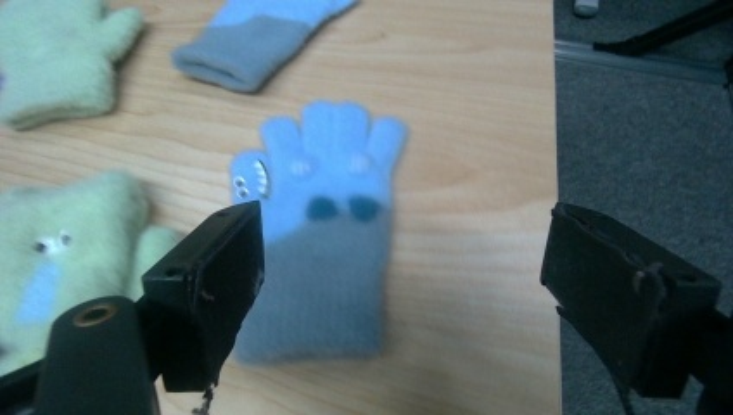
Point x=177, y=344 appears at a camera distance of 65 millimetres.
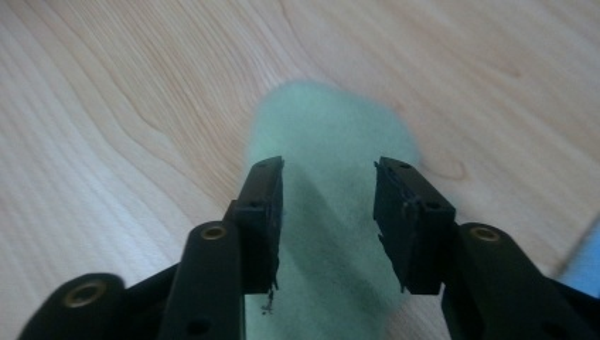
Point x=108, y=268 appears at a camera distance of 125 millimetres.
